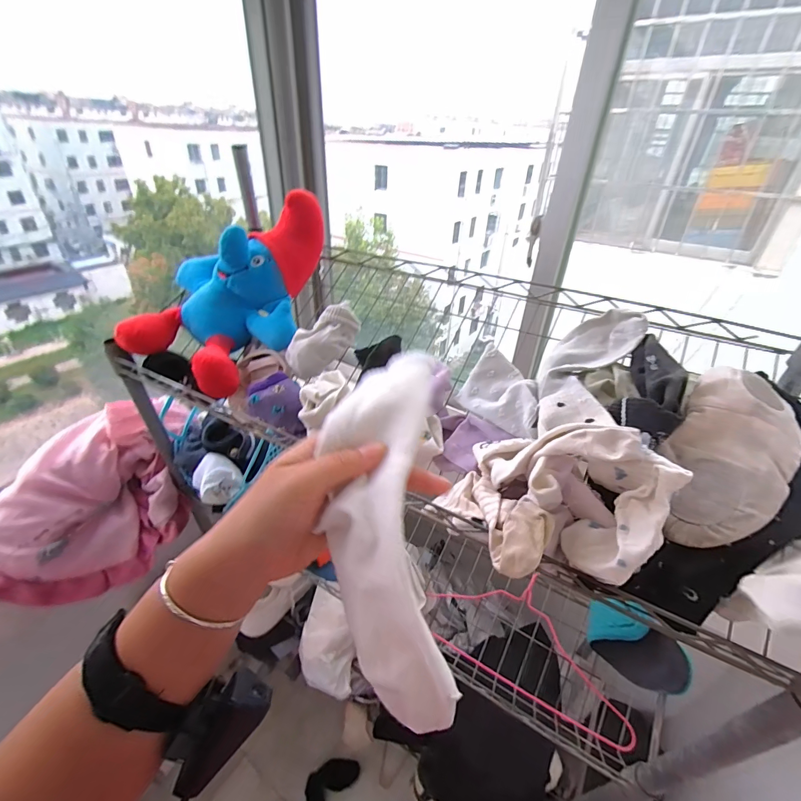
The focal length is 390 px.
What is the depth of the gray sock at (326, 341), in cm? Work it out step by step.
Edges: (289, 367), (356, 316)
Actual span ≈ 12.8 cm
Span in the image = sqrt((356 - 289)^2 + (367 - 316)^2) = 84 px
Distance from the camera = focal length * actual span / span in the image = 390 * 12.8 / 84 = 59.4 cm
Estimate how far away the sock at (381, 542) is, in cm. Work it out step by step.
Edges: (395, 356), (417, 733)
Actual span ≈ 24.2 cm
Span in the image = sqrt((417 - 395)^2 + (733 - 356)^2) = 378 px
Distance from the camera = focal length * actual span / span in the image = 390 * 24.2 / 378 = 25.0 cm
